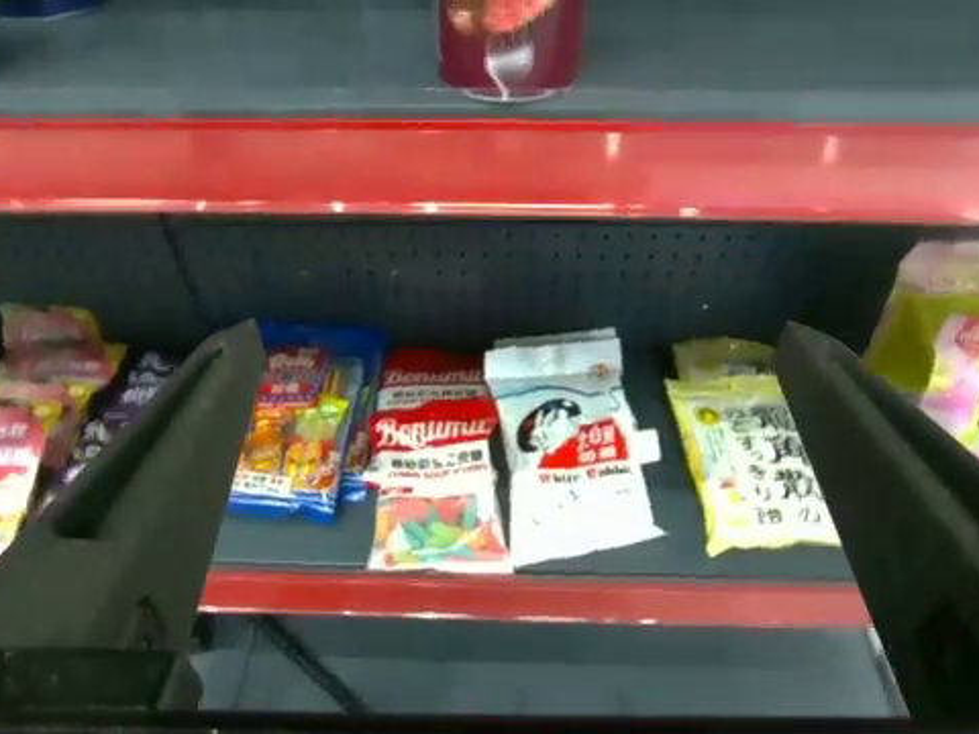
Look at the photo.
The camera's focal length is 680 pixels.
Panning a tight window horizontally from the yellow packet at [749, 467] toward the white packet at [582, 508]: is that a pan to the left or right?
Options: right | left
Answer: left
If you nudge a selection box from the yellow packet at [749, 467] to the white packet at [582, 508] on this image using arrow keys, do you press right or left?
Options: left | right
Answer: left
